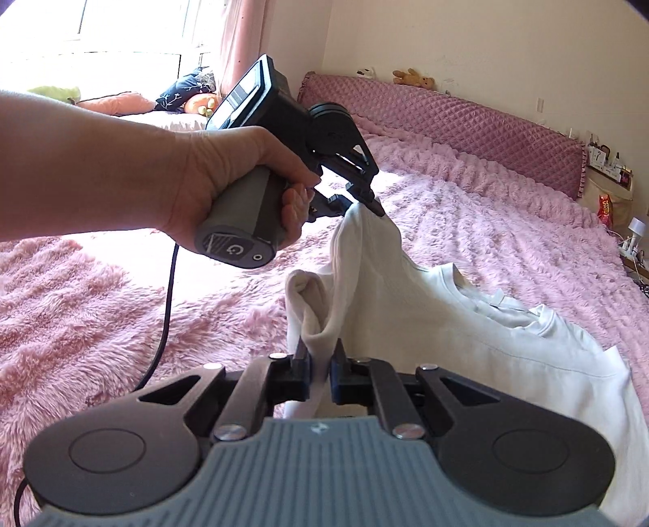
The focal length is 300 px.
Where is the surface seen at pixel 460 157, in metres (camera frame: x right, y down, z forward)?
(0.784, -0.642, 1.495)

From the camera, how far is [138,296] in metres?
0.28

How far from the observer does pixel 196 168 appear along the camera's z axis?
13.3 cm

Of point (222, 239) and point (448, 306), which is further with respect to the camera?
point (448, 306)

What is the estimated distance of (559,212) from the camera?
1113 mm

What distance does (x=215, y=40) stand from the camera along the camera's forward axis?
1.23m

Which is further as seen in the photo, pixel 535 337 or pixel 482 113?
pixel 482 113

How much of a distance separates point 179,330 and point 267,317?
86 millimetres

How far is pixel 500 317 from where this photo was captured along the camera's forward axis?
0.34 metres

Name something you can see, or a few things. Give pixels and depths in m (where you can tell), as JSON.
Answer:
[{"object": "quilted headboard", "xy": [466, 121], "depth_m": 1.559}, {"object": "cable", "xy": [169, 292]}, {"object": "pink furry blanket", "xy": [506, 219]}]

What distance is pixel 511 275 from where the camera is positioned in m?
0.47

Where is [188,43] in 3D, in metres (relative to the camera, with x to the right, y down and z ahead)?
(-0.985, -1.700, 1.625)

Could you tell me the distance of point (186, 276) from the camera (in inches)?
12.89

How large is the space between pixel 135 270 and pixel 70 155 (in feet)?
0.89

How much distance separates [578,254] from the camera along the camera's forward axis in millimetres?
747

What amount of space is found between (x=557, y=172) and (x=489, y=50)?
97.8 cm

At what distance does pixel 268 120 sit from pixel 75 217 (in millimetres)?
144

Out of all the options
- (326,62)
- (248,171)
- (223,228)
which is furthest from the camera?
(326,62)
